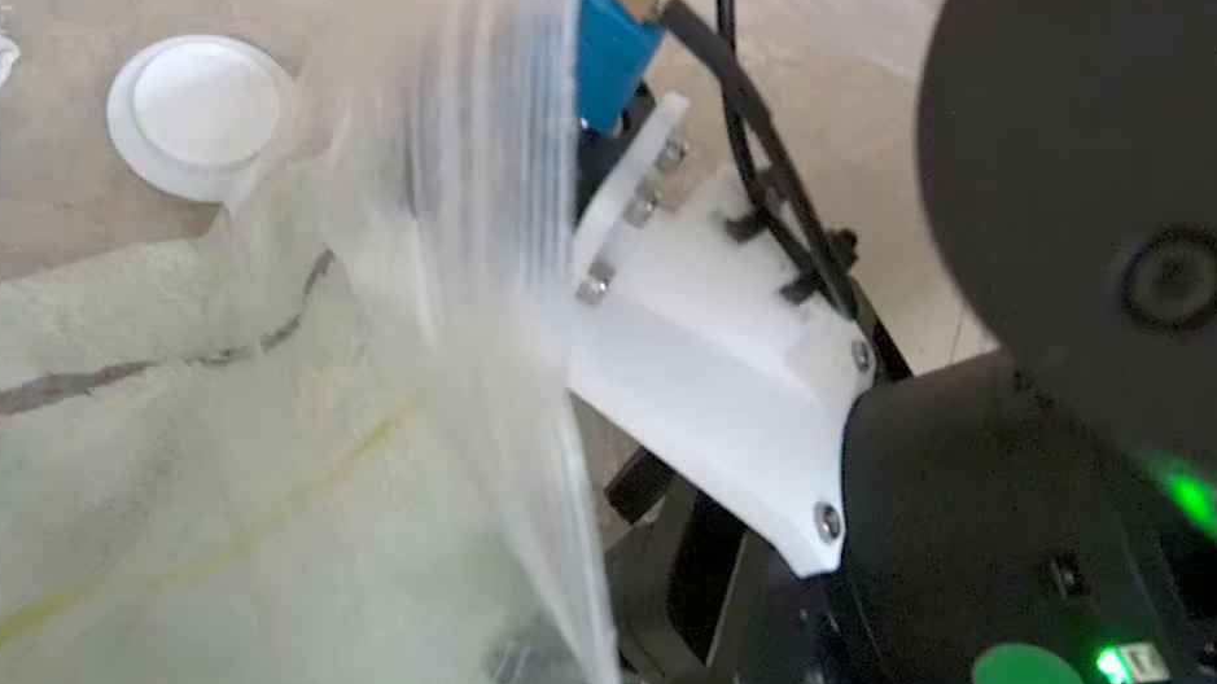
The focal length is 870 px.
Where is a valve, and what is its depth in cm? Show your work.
Location: (201, 106)
Edges: (151, 184), (236, 40)
Size in the image = sqrt((236 - 151)^2 + (184 - 40)^2) = 167 px
True size ≈ 5.6 cm
Depth = focal length * true size / size in the image = 870 * 5.6 / 167 = 29.2 cm
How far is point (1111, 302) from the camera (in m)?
0.057
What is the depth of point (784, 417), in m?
0.138
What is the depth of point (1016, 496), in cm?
12.6
